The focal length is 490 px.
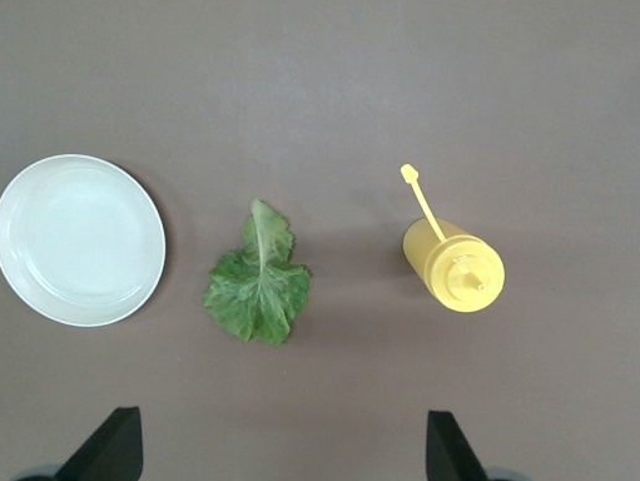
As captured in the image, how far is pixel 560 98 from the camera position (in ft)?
1.753

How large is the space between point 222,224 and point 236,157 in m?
0.080

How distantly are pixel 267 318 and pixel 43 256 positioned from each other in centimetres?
27.7

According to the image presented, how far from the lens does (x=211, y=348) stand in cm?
59.3

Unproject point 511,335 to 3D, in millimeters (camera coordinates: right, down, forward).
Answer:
(231, 114, 579)

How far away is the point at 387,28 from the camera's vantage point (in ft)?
1.733

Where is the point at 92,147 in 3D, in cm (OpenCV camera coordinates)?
(-26.3, -10.8, 55.7)

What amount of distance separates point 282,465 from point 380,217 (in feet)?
1.118

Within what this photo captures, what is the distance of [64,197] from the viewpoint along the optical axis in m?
0.561

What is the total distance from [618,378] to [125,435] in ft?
2.051

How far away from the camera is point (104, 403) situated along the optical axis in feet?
1.995

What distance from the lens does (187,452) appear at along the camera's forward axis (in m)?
0.616

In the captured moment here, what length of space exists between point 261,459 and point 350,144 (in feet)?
1.340

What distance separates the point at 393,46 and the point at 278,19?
130mm

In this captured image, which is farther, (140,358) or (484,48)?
(140,358)

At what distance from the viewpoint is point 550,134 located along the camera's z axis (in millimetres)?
541

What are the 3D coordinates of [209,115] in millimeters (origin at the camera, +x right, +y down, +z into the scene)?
(-124, -141, 548)

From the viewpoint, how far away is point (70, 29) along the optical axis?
53.8 cm

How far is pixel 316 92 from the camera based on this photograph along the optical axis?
541mm

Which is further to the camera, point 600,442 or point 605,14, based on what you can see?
point 600,442

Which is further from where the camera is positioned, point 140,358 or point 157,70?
point 140,358
